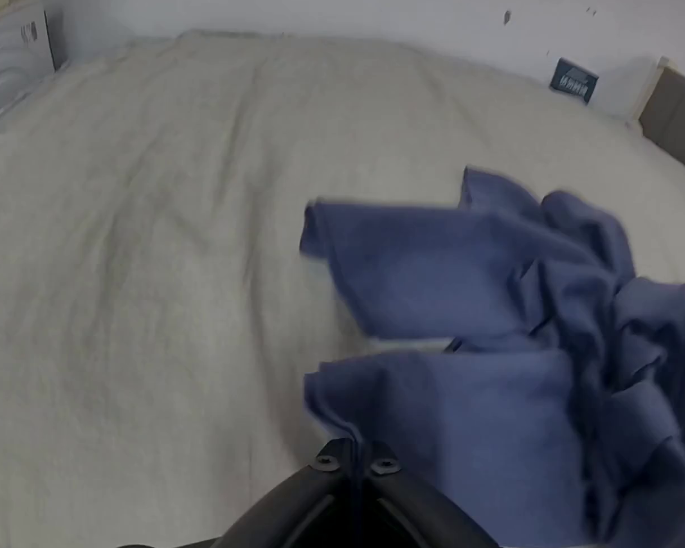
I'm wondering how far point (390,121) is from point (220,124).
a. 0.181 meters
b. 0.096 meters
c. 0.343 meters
a. 0.181 meters
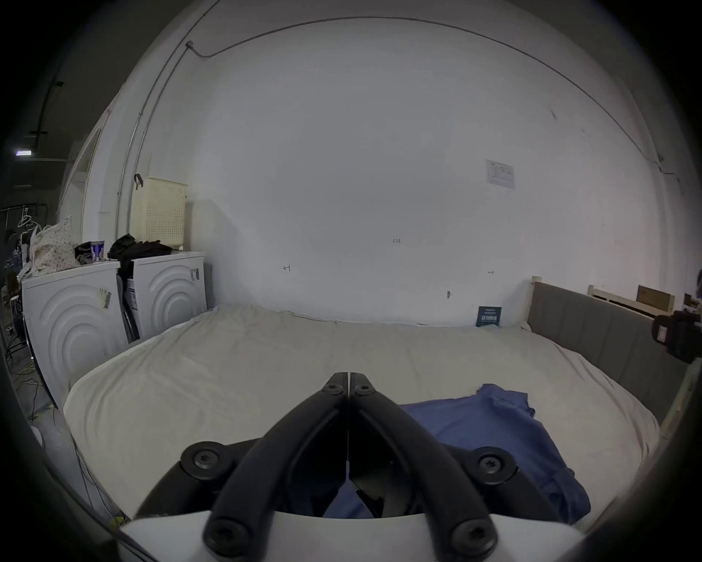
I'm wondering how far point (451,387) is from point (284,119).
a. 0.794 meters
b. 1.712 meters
b. 1.712 meters
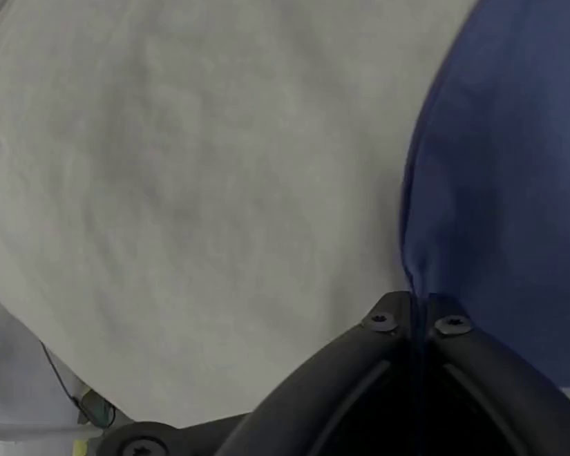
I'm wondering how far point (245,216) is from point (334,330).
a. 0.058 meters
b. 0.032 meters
a. 0.058 meters
